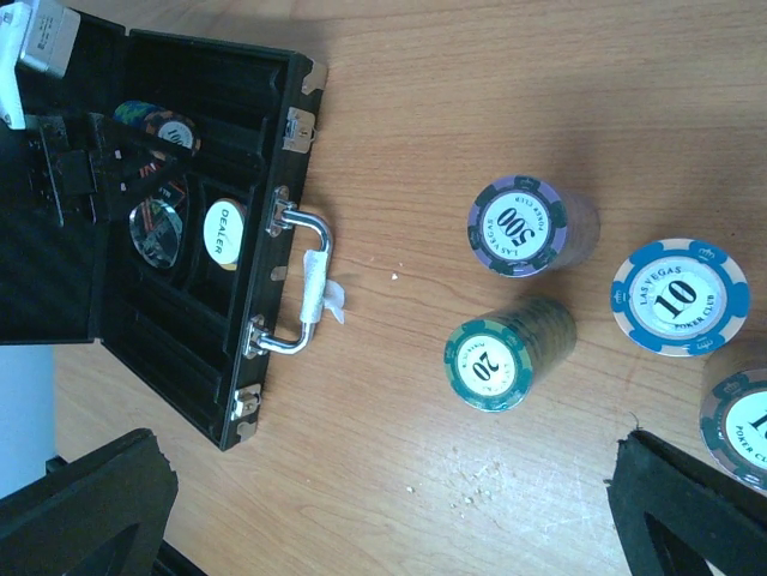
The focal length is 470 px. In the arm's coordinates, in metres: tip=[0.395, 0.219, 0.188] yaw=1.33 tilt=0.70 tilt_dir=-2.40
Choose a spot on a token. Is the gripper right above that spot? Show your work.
Token: at (680, 297)
Spot straight below the gripper: (588, 332)
Gap right in the picture ≈ 0.043 m
Gap up in the picture ≈ 0.026 m
Picture right, in the arm's axes = (cos(yaw), sin(yaw)) = (cos(1.33), sin(1.33)) = (0.238, 0.971)
Picture up, in the arm's axes = (-sin(yaw), cos(yaw)) = (-0.971, 0.238)
Move = gap right × picture right + gap up × picture up = 0.043 × (0.238, 0.971) + 0.026 × (-0.971, 0.238) = (-0.015, 0.048) m
New position = tip + move = (0.395, 0.219) + (-0.015, 0.048) = (0.380, 0.267) m
Distance to move = √((-0.015)² + 0.048²) = 0.050 m
Lined up (within 0.02 m)? 0.050 ≥ 0.02, so no
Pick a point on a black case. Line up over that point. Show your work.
Black case: at (76, 282)
Spot straight below the gripper: (588, 332)
Gap right in the picture ≈ -0.432 m
Gap up in the picture ≈ 0.008 m
Picture right, in the arm's axes = (cos(yaw), sin(yaw)) = (cos(1.33), sin(1.33)) = (0.238, 0.971)
Picture up, in the arm's axes = (-sin(yaw), cos(yaw)) = (-0.971, 0.238)
Move = gap right × picture right + gap up × picture up = -0.432 × (0.238, 0.971) + 0.008 × (-0.971, 0.238) = (-0.111, -0.418) m
New position = tip + move = (0.395, 0.219) + (-0.111, -0.418) = (0.284, -0.199) m
Distance to move = √((-0.111)² + (-0.418)²) = 0.432 m
Lined up to begin with (within 0.02 m)? 0.432 ≥ 0.02, so no
